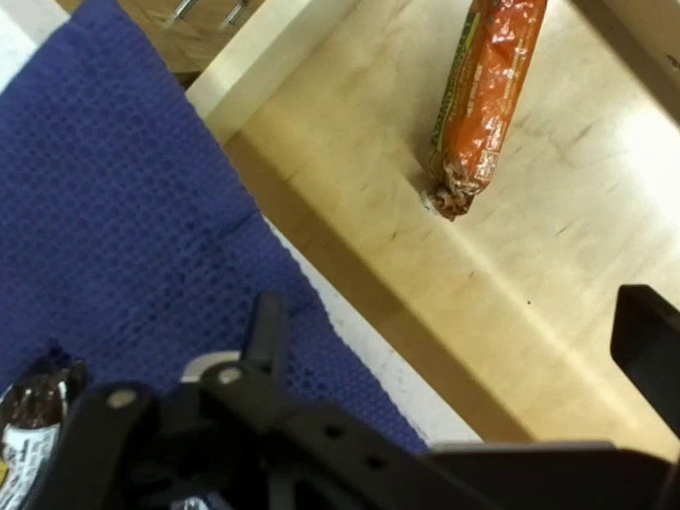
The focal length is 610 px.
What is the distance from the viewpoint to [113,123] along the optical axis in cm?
18.7

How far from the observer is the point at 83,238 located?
0.20 meters

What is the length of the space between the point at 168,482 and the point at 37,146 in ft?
0.43

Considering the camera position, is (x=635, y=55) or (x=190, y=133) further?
(x=635, y=55)

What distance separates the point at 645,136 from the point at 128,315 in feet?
0.85

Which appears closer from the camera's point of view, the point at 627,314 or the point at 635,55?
the point at 627,314

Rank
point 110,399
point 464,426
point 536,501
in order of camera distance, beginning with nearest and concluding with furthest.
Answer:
point 536,501 < point 110,399 < point 464,426

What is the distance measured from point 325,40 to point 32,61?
0.17 metres

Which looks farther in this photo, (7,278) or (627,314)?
(7,278)

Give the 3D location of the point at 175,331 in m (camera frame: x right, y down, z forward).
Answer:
(-0.055, 0.026, 0.205)

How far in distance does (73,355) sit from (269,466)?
0.14 m

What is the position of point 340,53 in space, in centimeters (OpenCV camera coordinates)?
(0.0, -10.8, 32.2)

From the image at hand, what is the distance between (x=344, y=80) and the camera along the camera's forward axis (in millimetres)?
326

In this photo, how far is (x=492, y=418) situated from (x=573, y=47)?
8.41 inches

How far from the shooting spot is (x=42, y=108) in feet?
0.62

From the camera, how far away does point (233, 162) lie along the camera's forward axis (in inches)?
13.85

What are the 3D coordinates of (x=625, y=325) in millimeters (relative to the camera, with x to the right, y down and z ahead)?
(72, 18, 154)

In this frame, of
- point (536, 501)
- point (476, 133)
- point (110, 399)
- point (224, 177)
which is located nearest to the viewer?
point (536, 501)

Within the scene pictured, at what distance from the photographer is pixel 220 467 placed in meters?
0.11

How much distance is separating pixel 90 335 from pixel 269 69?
141 mm

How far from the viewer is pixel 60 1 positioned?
0.29 meters

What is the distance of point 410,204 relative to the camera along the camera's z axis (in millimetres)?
339

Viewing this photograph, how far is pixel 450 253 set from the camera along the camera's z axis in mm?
344
